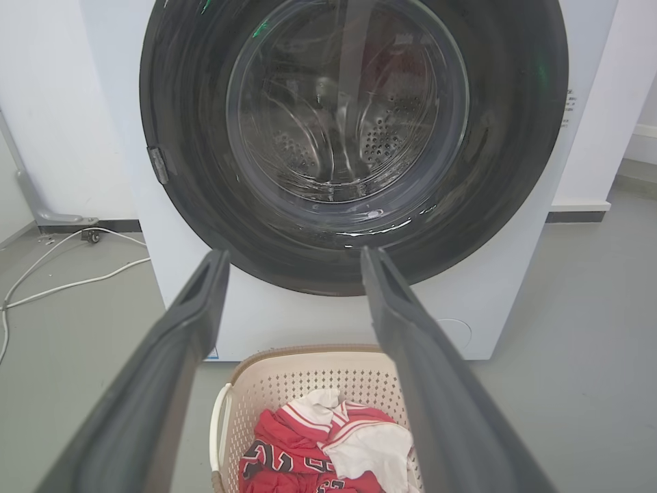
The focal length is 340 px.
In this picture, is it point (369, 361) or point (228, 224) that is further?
point (369, 361)

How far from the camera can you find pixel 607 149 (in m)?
1.078

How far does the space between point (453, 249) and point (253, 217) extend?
0.284 metres

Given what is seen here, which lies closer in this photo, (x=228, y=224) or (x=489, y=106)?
(x=489, y=106)

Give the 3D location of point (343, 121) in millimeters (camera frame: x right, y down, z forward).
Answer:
(19, -172, 461)

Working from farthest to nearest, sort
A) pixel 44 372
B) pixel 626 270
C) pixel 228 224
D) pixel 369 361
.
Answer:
pixel 626 270 > pixel 44 372 > pixel 369 361 > pixel 228 224

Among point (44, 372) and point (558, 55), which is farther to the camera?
point (44, 372)

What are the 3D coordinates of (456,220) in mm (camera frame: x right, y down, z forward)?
(172, -36, 467)

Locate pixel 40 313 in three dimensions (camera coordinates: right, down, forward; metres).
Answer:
(-0.756, 0.177, 0.815)

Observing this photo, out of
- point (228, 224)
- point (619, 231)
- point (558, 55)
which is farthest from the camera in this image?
point (619, 231)

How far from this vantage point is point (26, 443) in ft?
1.776

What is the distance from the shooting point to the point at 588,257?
1.026 m

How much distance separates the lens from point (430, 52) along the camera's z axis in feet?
1.287

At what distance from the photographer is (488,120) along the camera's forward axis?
1.341 ft

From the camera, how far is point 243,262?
48.9 cm

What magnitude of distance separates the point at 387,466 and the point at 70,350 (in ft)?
2.338

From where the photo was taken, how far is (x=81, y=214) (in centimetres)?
111.3

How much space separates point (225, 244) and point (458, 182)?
0.328 metres

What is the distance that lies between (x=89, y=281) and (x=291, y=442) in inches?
30.86

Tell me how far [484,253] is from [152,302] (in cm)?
78.0

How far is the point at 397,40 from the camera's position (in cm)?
39.1

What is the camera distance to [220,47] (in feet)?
1.210

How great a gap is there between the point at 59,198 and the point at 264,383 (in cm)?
105.7
